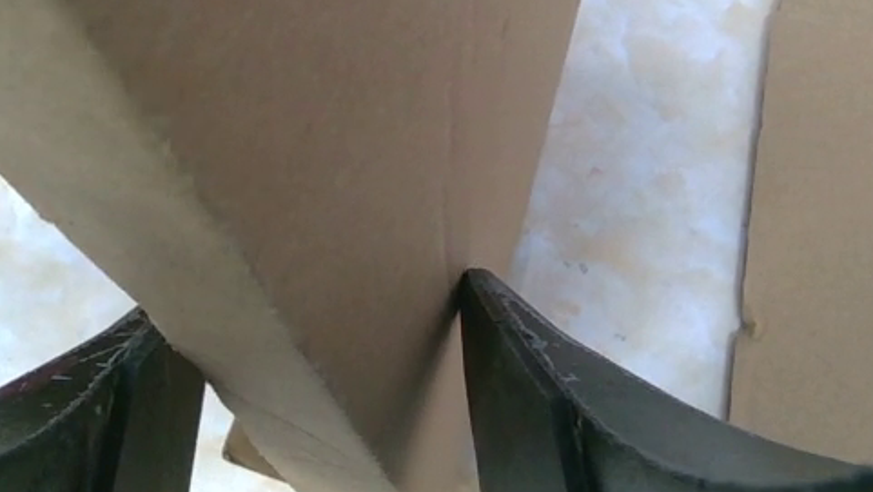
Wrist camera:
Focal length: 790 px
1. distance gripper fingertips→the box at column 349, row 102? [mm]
around 75 millimetres
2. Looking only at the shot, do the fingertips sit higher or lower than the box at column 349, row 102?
lower
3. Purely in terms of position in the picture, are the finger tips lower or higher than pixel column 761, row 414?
higher
